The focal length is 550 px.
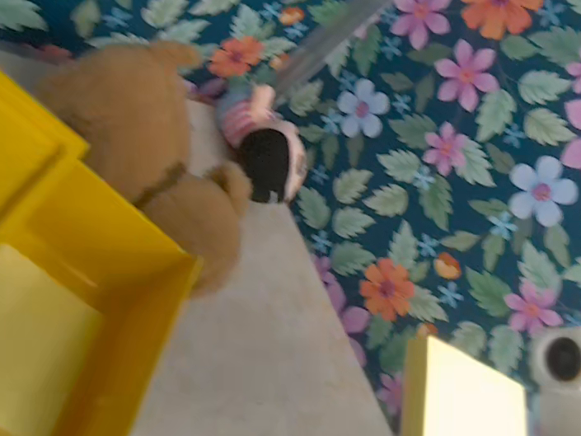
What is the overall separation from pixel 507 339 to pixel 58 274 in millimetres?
617

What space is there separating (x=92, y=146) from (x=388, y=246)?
482 mm

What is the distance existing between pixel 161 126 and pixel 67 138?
244mm

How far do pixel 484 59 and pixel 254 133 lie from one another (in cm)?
34.4

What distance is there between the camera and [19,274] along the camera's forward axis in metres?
0.32

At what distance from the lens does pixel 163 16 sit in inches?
28.39

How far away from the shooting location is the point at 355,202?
0.89 metres

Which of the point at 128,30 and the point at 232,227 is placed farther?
the point at 128,30

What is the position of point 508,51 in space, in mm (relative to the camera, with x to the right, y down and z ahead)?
(311, -223, 738)

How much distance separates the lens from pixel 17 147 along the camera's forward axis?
275 millimetres

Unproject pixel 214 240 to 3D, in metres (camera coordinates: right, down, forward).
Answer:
(-0.068, 0.018, 0.544)

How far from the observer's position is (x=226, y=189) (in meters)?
0.58

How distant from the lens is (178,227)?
20.73 inches

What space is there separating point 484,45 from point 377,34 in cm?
17.9

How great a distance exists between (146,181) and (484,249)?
0.48 meters

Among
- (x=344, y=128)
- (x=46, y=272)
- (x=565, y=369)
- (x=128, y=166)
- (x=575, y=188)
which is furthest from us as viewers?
(x=344, y=128)

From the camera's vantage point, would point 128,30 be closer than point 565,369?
No

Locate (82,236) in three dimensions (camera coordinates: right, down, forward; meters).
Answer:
(-0.114, 0.008, 0.337)

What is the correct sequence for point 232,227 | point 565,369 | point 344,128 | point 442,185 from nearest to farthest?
point 565,369 → point 232,227 → point 442,185 → point 344,128

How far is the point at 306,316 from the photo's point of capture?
779mm

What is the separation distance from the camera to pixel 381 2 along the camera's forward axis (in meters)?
0.83

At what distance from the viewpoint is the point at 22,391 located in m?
0.29

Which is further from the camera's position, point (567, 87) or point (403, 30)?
point (403, 30)
